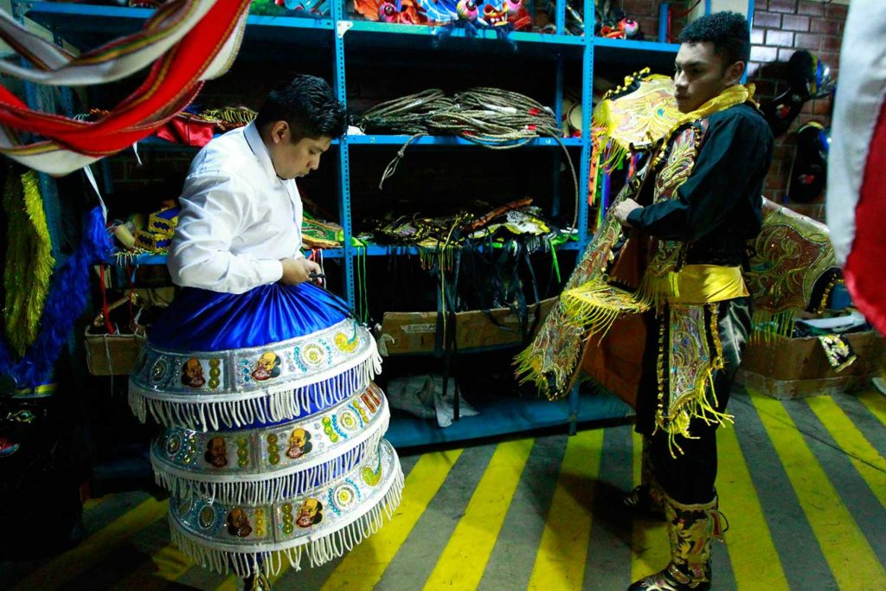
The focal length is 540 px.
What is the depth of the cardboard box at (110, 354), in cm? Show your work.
Edges: (84, 342), (144, 342)
Physical size ~ 24.4 cm
Size in pixels = 144 - 84 = 60 px
Depth = focal length * physical size / size in pixels = 540 * 24.4 / 60 = 219.6 cm
